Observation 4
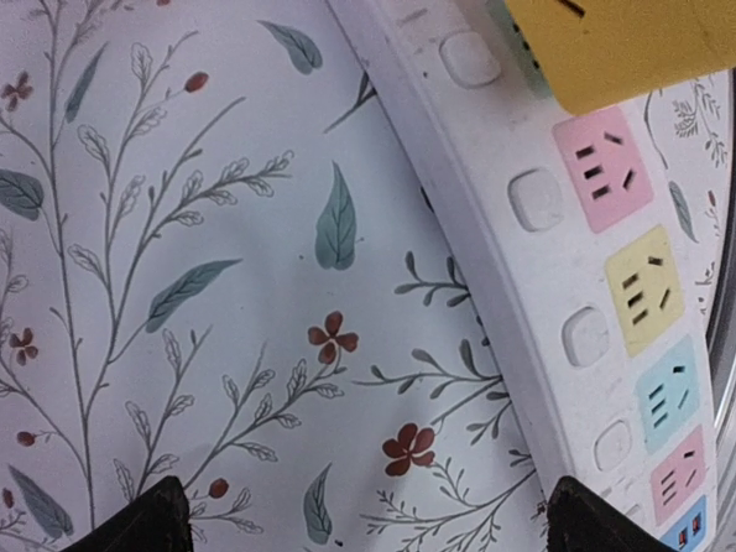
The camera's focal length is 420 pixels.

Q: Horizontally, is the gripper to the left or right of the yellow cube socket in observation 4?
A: left
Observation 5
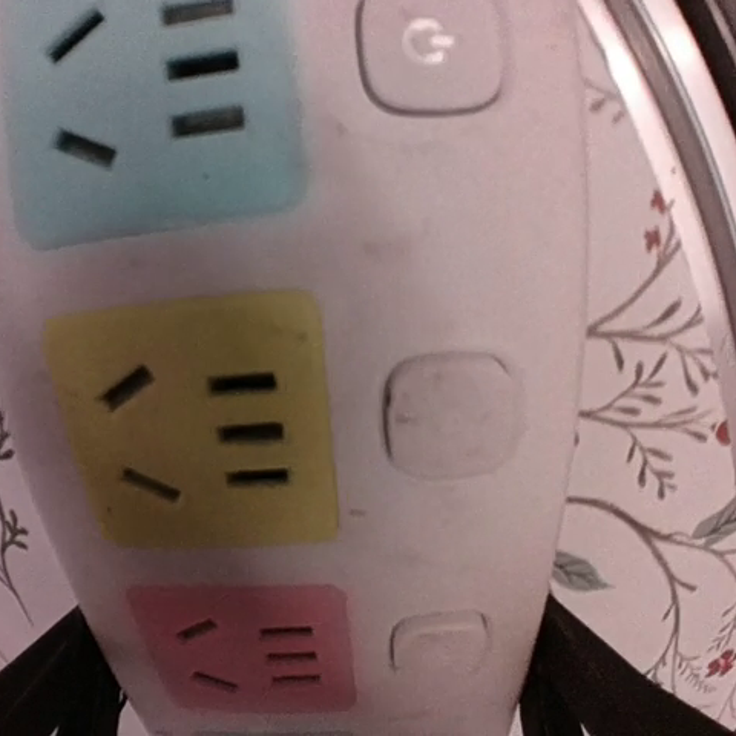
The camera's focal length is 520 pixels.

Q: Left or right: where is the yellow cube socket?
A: left
